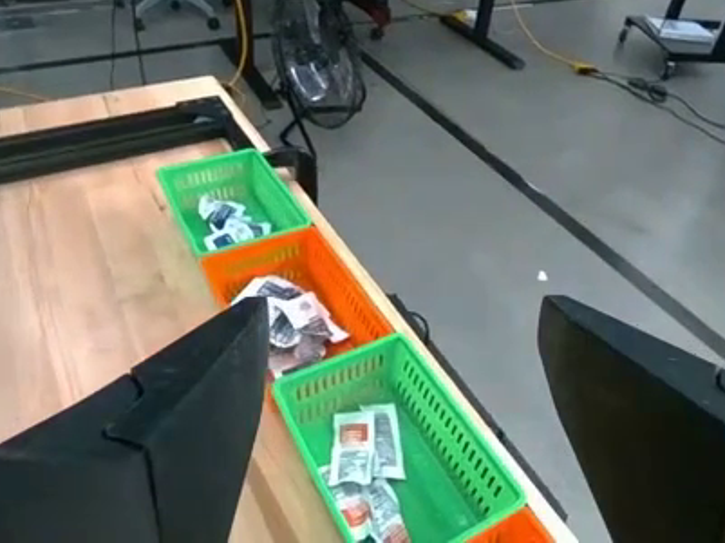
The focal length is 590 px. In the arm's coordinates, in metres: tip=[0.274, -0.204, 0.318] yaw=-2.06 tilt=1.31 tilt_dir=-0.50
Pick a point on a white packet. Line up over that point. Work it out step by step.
White packet: pixel (353, 446)
Spot straight below the gripper: below the picture
Offset right in the picture ≈ 0.003 m
Offset up in the picture ≈ 0.175 m
Picture right, in the arm's axes = (cos(yaw), sin(yaw)) = (cos(-2.06), sin(-2.06)) = (-0.470, -0.883)
Picture up, in the arm's axes = (-sin(yaw), cos(yaw)) = (0.883, -0.470)
Move = offset right · picture right + offset up · picture up = 0.003 · (-0.470, -0.883) + 0.175 · (0.883, -0.470) = (0.153, -0.085) m
Target = tip + move = (0.274, -0.204) + (0.153, -0.085) = (0.427, -0.289) m
Distance to move = √(0.153² + (-0.085)²) = 0.175 m
Lined up to begin with (within 0.02 m)? 0.175 ≥ 0.02, so no
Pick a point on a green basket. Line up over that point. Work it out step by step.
Green basket: pixel (461, 495)
Spot straight below the gripper: below the picture
Offset right in the picture ≈ 0.081 m
Offset up in the picture ≈ 0.144 m
Picture right, in the arm's axes = (cos(yaw), sin(yaw)) = (cos(-2.06), sin(-2.06)) = (-0.470, -0.883)
Picture up, in the arm's axes = (-sin(yaw), cos(yaw)) = (0.883, -0.470)
Move = offset right · picture right + offset up · picture up = 0.081 · (-0.470, -0.883) + 0.144 · (0.883, -0.470) = (0.089, -0.139) m
Target = tip + move = (0.274, -0.204) + (0.089, -0.139) = (0.363, -0.343) m
Distance to move = √(0.089² + (-0.139)²) = 0.165 m
Lined up to begin with (within 0.02 m)? 0.165 ≥ 0.02, so no
